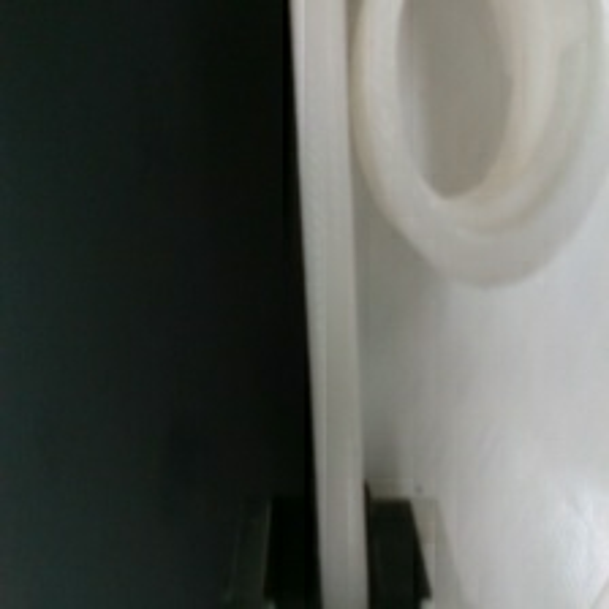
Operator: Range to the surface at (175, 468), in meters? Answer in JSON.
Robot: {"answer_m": 0.101}
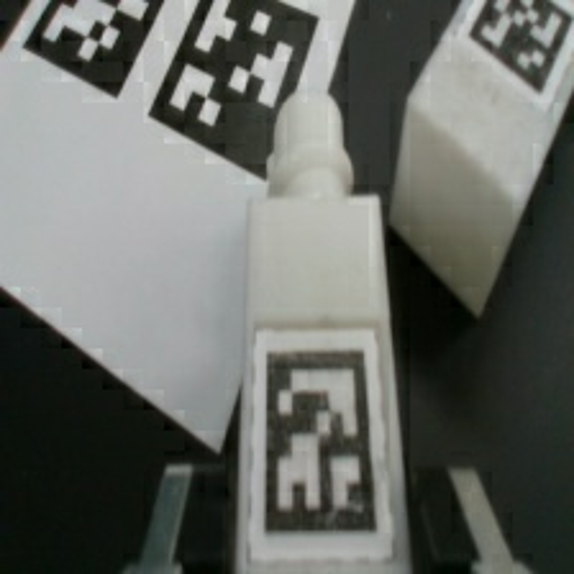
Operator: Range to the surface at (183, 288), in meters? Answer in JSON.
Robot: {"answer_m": 0.125}
